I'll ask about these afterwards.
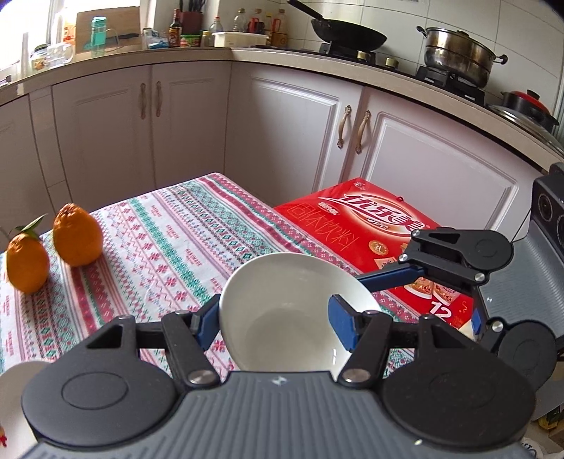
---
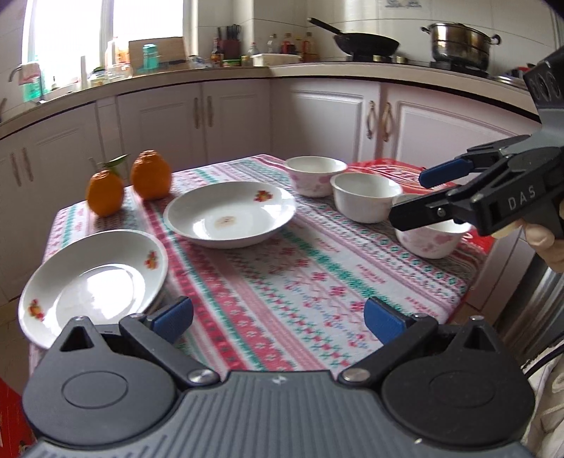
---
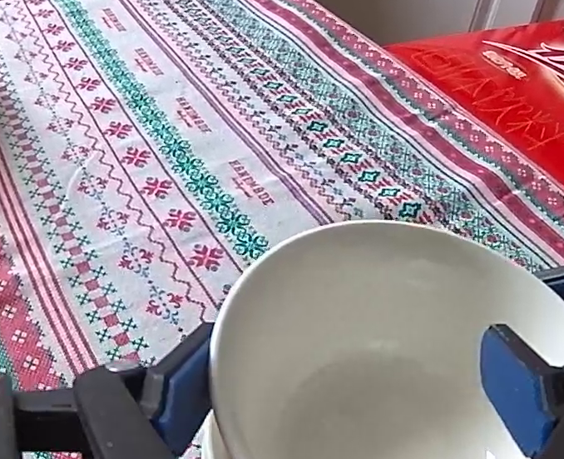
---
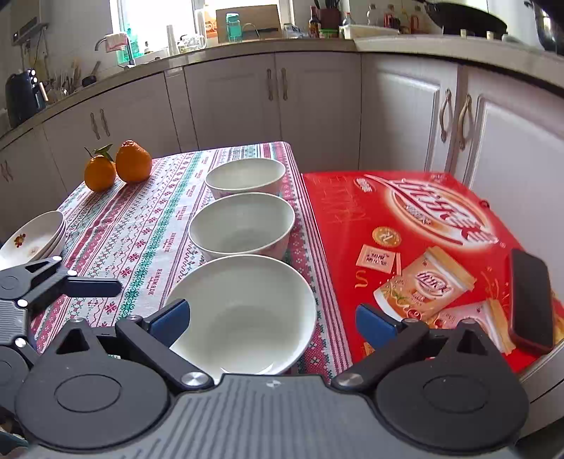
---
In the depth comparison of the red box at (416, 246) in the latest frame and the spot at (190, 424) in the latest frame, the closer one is the spot at (190, 424) in the latest frame.
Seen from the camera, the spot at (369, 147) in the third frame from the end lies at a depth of 89.0cm.
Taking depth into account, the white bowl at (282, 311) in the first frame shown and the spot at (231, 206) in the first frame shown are 32.5cm apart.
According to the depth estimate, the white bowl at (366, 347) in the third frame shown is 18.3cm from the camera.
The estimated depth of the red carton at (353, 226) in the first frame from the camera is 50.4cm.
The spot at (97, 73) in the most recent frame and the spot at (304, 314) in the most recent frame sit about 183.2cm from each other.
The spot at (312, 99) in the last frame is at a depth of 100.8cm.
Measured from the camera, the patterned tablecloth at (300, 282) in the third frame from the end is 27.2cm away.
